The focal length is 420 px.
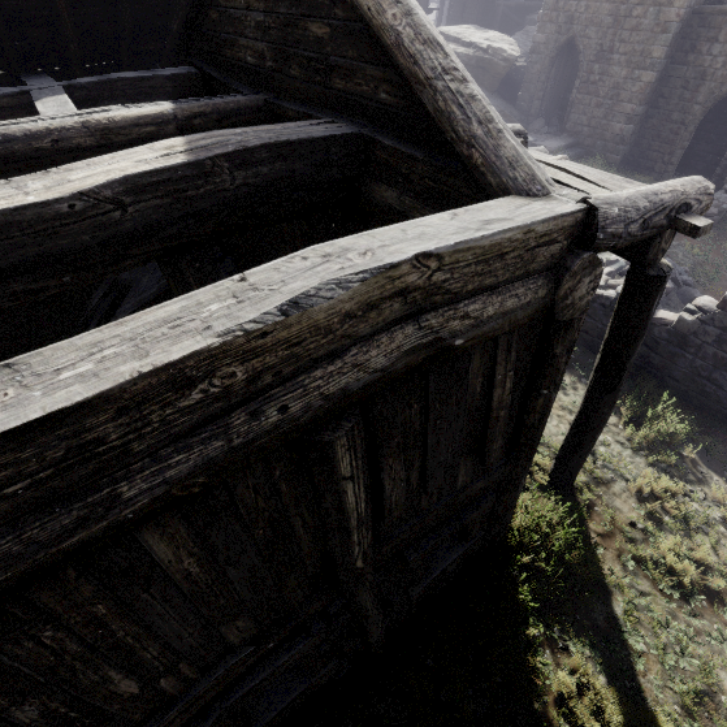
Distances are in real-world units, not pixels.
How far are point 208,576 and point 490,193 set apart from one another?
10.5 feet

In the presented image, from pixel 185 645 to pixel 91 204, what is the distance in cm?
320

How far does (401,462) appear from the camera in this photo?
128 inches

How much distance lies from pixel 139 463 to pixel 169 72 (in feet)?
22.9

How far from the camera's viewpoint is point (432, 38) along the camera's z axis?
10.4 ft

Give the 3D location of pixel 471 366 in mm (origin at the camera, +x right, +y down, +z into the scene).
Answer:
(814, 10, 3193)

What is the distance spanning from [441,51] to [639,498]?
851 cm

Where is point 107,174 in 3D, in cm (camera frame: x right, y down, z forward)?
(-196, -145, 306)

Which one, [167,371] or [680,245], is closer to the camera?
[167,371]

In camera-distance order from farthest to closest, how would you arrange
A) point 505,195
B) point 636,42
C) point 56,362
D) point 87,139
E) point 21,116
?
point 636,42 → point 21,116 → point 87,139 → point 505,195 → point 56,362

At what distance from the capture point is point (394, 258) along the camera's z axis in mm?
2117

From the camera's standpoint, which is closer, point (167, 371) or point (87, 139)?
point (167, 371)

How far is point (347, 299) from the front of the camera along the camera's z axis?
202 centimetres

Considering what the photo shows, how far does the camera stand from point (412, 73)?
3.20 metres

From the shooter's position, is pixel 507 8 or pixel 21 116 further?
pixel 507 8

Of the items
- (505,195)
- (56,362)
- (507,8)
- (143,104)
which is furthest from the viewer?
(507,8)

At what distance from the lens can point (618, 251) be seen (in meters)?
4.78

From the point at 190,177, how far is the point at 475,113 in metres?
2.30

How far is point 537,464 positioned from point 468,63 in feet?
71.4

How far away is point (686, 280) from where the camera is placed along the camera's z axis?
1336cm

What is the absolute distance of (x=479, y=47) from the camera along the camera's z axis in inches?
812

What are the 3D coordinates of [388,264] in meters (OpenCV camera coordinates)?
(0.12, -0.50, 2.08)

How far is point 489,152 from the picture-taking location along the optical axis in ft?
9.76
